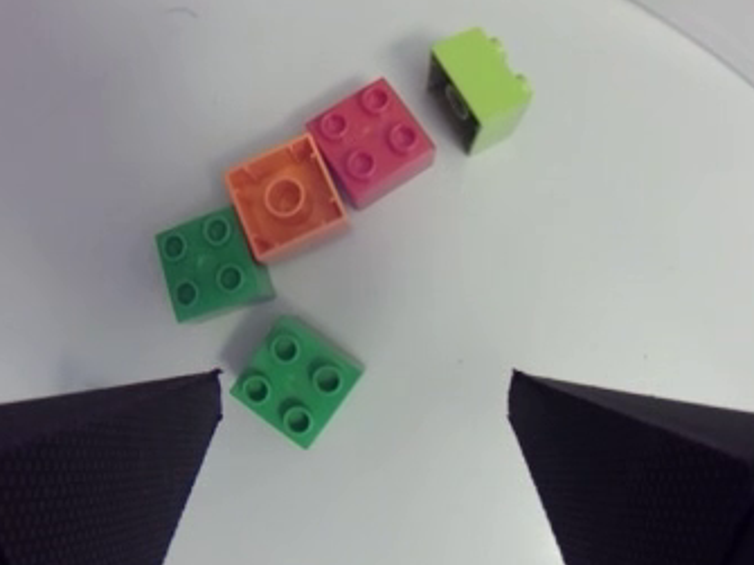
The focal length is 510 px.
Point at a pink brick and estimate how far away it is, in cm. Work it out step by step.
Location: (372, 142)
Edge pixels: (330, 168), (413, 114)
Size in pixels = sqrt((413 - 330)^2 + (168 - 114)^2) = 99 px
Actual size: about 3.3 cm
Distance = focal length * actual size / size in pixels = 510 * 3.3 / 99 = 17.0 cm
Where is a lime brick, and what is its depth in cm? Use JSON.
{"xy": [480, 88], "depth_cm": 15.1}
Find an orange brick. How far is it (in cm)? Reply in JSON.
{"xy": [284, 201], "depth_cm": 16.4}
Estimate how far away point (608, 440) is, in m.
0.067
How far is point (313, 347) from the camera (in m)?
0.156
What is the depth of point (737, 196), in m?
0.173
